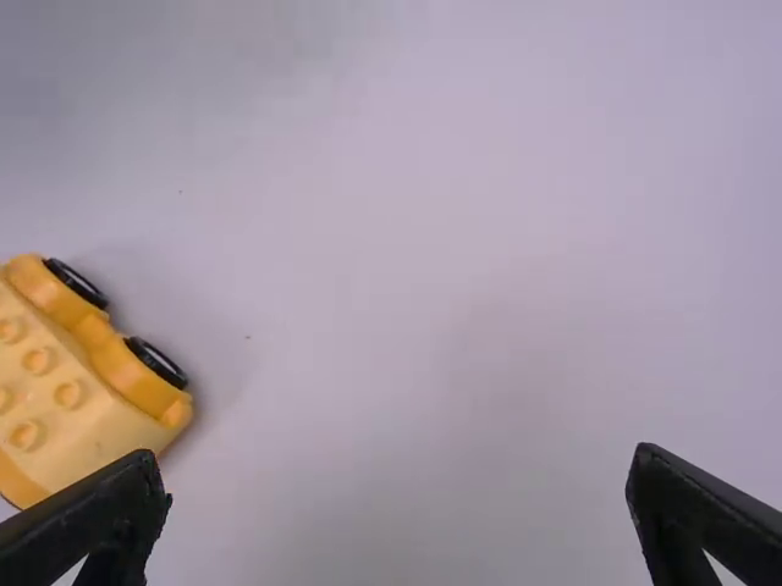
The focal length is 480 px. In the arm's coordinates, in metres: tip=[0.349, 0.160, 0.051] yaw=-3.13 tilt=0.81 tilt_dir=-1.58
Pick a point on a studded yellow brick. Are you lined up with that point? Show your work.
Studded yellow brick: pixel (91, 393)
Spot straight below the gripper: (392, 475)
Offset right in the image ≈ -0.096 m
Offset up in the image ≈ 0.024 m
Image right, in the arm's axes = (cos(yaw), sin(yaw)) = (cos(-3.13), sin(-3.13)) = (-1.000, -0.012)
Image up, in the arm's axes = (-sin(yaw), cos(yaw)) = (0.012, -1.000)
Move = offset right * image right + offset up * image up = -0.096 * (-1.000, -0.012) + 0.024 * (0.012, -1.000) = (0.096, -0.023) m
Goal = tip + move = (0.349, 0.160) + (0.096, -0.023) = (0.445, 0.137) m
Length of the move = sqrt(0.096^2 + (-0.023)^2) = 0.099 m
Lined up (within 0.02 m)? 0.099 >= 0.02, so no
